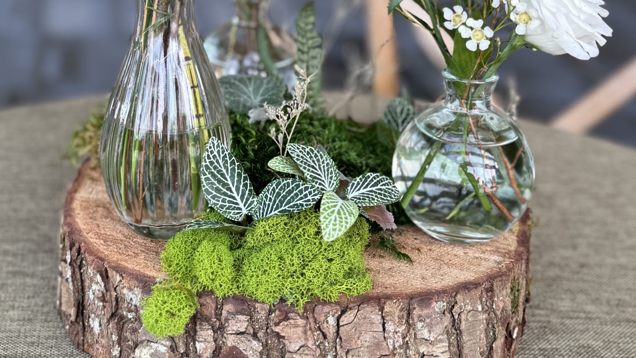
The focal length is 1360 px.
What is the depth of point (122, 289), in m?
0.717
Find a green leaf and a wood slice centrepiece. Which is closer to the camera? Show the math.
Green leaf: pixel (310, 55), depth ≈ 84.1 cm
Wood slice centrepiece: pixel (285, 346), depth ≈ 69.3 cm
Comparison: 69.3 < 84.1
Closer to the camera: wood slice centrepiece
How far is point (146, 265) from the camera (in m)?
0.722
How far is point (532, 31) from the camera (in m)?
0.690
